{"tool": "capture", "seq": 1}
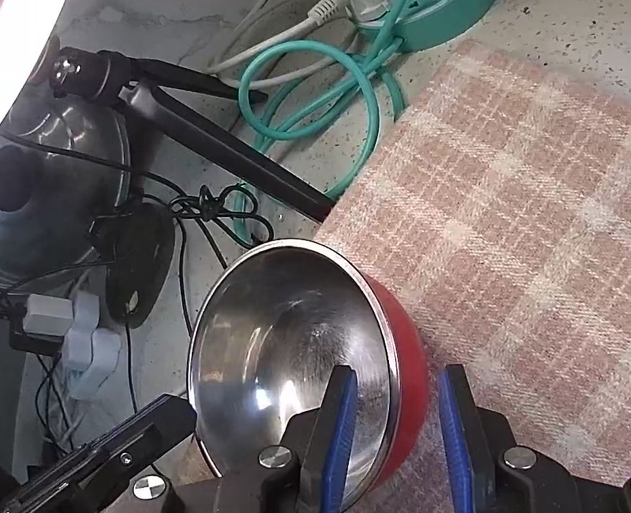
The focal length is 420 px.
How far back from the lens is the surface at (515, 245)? 6.4 inches
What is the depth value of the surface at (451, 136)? 7.7 inches
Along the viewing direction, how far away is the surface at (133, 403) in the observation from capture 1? 14.9 inches
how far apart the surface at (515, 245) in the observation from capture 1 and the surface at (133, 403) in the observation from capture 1 14.9 inches
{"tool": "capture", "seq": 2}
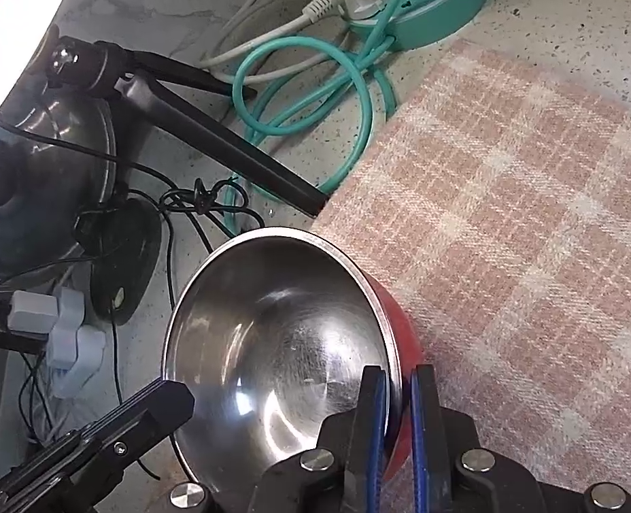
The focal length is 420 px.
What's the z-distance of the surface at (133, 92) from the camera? 8.2 inches
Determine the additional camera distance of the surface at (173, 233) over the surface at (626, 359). 10.0 inches
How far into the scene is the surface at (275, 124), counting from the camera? 11.8 inches
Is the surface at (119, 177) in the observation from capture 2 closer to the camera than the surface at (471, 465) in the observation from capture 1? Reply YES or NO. NO
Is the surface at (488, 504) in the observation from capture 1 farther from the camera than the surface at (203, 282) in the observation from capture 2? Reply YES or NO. NO
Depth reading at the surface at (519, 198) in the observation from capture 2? 6.7 inches
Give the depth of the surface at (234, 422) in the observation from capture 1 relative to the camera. 7.3 inches
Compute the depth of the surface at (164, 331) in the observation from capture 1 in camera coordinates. 14.9 inches
